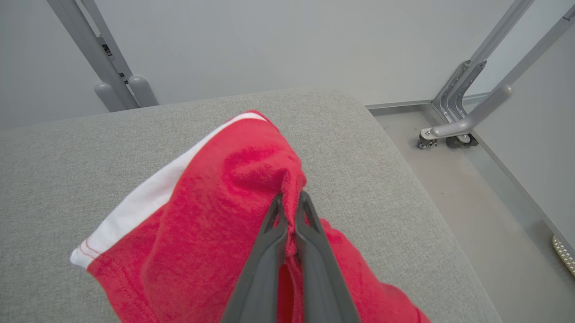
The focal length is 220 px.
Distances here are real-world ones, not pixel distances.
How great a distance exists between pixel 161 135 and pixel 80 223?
0.115 m

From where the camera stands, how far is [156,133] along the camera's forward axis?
25.3cm

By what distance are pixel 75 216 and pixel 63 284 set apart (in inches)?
2.36

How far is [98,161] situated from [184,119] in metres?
0.101

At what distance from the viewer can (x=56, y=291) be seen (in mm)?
163

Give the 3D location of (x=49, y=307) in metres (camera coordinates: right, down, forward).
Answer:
(-0.180, 0.098, 0.157)

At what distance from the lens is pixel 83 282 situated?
6.62 inches

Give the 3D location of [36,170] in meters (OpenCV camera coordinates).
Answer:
(-0.265, -0.009, 0.224)

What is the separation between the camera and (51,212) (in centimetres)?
19.8

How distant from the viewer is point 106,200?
0.207 meters

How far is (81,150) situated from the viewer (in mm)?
242

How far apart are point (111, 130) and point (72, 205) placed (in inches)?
3.85

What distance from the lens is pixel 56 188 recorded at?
21.3 centimetres

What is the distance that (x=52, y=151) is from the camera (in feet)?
0.786

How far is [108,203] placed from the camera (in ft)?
0.673

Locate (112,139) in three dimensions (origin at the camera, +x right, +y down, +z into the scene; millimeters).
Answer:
(-198, -45, 249)

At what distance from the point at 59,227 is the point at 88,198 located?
0.105ft
